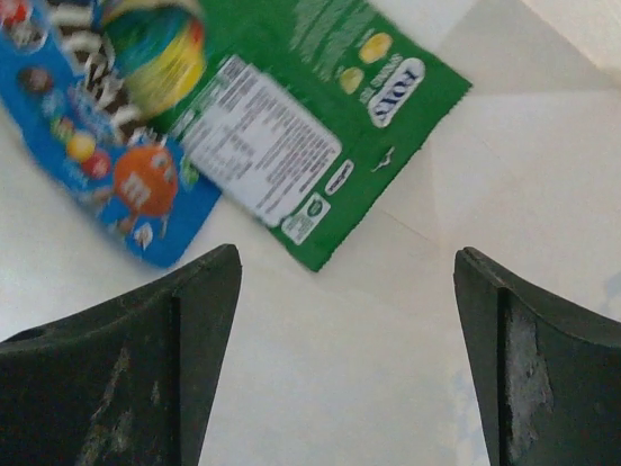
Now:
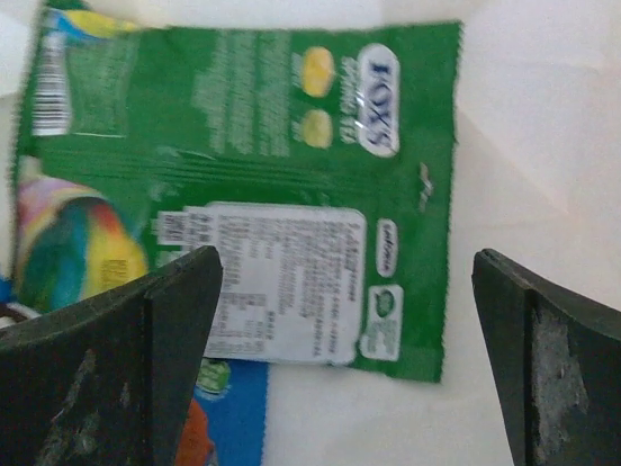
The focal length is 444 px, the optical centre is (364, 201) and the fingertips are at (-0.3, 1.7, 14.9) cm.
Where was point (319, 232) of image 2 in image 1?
[311, 139]
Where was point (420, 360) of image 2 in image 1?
[313, 254]
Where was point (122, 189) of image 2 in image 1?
[217, 23]
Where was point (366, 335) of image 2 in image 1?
[291, 218]
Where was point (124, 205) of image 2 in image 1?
[213, 34]
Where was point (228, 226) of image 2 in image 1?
[263, 96]
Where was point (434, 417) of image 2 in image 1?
[305, 290]
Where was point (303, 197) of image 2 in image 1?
[317, 112]
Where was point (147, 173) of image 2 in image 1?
[239, 27]
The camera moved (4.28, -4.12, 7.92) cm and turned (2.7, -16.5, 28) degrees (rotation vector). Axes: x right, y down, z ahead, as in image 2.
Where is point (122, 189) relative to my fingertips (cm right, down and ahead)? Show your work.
Same point in image 1: (217, 23)
Lens distortion: small
With the camera's turn undone = (217, 23) rotated by (-2.7, 16.5, -28) degrees = (291, 110)
Parallax in x = 291 - 122 = 169 px
Pixels from centre = 291 - 364 = -73 px
Depth = (focal length * move right - pixels from centre * move ahead) / parallax = (444 * 4.28 - (-73) * 7.92) / 169 = (1900.32 - (-578.16)) / 169 = 2478.48 / 169 = 14.7 cm
Right of the camera = (x - centre x) * depth / focal length = (122 - 364) * 14.7 / 444 = -8.0 cm
Down from the camera = (y - centre y) * depth / focal length = (189 - 201) * 14.7 / 444 = -0.4 cm
From the fingertips = (right, down, depth) - fingertips = (-8.0, -0.4, 14.7) - (-0.3, 1.7, 14.9) = (-7.7, -2.1, -0.2) cm
Between the fingers? no
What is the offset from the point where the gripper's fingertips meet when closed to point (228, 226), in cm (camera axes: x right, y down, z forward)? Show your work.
Same point in image 1: (263, 96)
Lens distortion: small
With the camera's turn undone = (263, 96) rotated by (-2.7, 16.5, -28) degrees = (357, 148)
Parallax in x = 357 - 228 = 129 px
Pixels from centre = 357 - 364 = -7 px
Depth = (focal length * move right - pixels from centre * move ahead) / parallax = (444 * 4.28 - (-7) * 7.92) / 129 = (1900.32 - (-55.44)) / 129 = 1955.76 / 129 = 15.2 cm
Right of the camera = (x - centre x) * depth / focal length = (228 - 364) * 15.2 / 444 = -4.7 cm
Down from the camera = (y - centre y) * depth / focal length = (226 - 201) * 15.2 / 444 = 0.9 cm
From the fingertips = (right, down, depth) - fingertips = (-4.7, 0.9, 15.2) - (-0.3, 1.7, 14.9) = (-4.4, -0.8, 0.3) cm
Between the fingers? maybe
